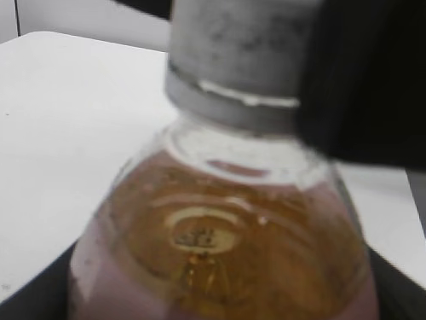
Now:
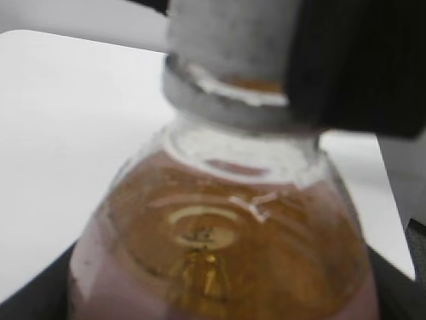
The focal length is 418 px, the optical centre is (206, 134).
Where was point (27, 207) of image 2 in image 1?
[49, 206]
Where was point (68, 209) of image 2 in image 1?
[89, 209]
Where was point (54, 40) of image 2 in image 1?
[75, 41]
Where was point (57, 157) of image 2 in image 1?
[78, 157]
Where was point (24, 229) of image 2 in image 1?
[46, 227]
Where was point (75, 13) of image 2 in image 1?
[96, 15]
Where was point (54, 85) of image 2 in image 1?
[75, 86]
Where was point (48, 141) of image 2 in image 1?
[69, 141]
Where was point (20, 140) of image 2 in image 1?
[43, 139]
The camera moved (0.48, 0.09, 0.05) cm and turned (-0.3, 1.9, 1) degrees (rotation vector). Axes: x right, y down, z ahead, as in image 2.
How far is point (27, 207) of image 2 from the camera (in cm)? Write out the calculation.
Same point in image 1: (49, 206)
Lens distortion: small
Corrected for the turn = (49, 206) rotated by (0.3, -1.9, -1) degrees = (34, 208)
Disparity in x = 34 - 27 = 7 px, too small to triangulate
Depth ≈ 31.2 cm
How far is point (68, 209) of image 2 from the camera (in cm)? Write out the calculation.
Same point in image 1: (89, 209)
Lens distortion: small
Corrected for the turn = (89, 209) rotated by (0.3, -1.9, -1) degrees = (75, 210)
Disparity in x = 75 - 68 = 7 px, too small to triangulate
Depth ≈ 31.5 cm
